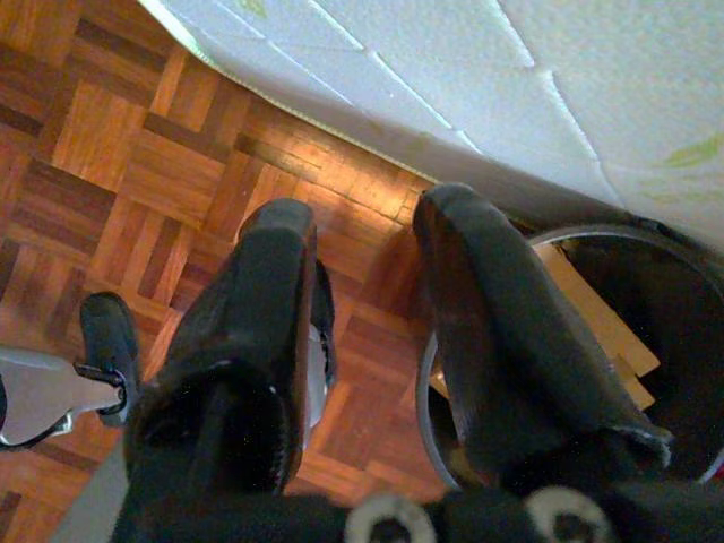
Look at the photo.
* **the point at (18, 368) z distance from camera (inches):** 16.3
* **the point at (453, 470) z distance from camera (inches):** 15.9
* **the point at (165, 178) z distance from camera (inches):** 25.2
